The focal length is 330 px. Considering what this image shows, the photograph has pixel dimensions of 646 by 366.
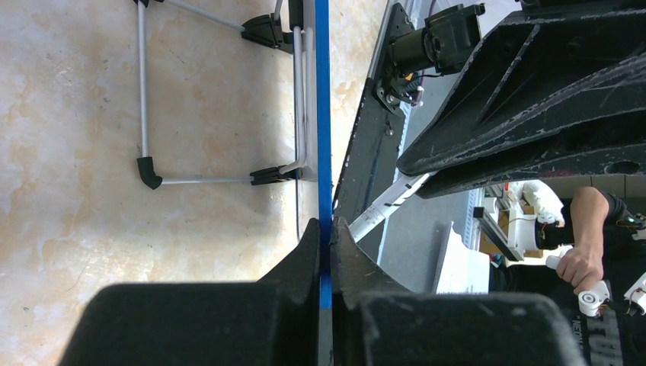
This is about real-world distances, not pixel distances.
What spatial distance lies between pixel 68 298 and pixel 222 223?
12.2 cm

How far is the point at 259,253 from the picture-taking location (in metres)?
0.333

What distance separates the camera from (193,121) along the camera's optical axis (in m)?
0.285

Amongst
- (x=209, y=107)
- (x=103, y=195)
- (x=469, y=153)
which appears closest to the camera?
(x=469, y=153)

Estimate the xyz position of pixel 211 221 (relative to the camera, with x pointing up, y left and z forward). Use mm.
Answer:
(-34, 105, 295)

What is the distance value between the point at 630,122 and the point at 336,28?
15.58 inches

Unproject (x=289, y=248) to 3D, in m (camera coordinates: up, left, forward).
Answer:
(-0.072, 0.043, 0.364)

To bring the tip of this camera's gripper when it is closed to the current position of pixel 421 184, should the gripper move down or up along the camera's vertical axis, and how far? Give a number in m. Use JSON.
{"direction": "up", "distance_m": 0.018}

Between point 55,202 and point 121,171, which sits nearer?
point 55,202

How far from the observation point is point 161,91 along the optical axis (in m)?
0.265

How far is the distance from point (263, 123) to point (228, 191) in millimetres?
82

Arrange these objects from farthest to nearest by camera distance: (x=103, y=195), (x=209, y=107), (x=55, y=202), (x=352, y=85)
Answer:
(x=352, y=85)
(x=209, y=107)
(x=103, y=195)
(x=55, y=202)

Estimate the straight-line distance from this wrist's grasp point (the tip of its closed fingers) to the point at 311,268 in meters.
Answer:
0.060

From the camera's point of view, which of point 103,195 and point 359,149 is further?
point 359,149

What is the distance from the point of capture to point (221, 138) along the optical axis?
305mm

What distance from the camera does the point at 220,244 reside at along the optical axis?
0.985 ft

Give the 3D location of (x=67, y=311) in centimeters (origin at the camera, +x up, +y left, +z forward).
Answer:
(-8.4, 17.1, 21.4)

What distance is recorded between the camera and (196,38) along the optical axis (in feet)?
0.951

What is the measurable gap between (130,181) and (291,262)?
20.7cm

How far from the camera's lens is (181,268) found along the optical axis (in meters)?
0.272

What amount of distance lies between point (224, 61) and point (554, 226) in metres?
1.108

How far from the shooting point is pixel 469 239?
2.644 feet

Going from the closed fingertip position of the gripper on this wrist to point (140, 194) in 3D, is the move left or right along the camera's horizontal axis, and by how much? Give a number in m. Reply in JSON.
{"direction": "left", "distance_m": 0.144}

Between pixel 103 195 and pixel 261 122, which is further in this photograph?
pixel 261 122

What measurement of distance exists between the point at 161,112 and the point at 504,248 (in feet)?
3.395

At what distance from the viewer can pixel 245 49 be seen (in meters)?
0.330

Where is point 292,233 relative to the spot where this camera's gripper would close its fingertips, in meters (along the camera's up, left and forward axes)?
(-0.037, 0.041, 0.220)
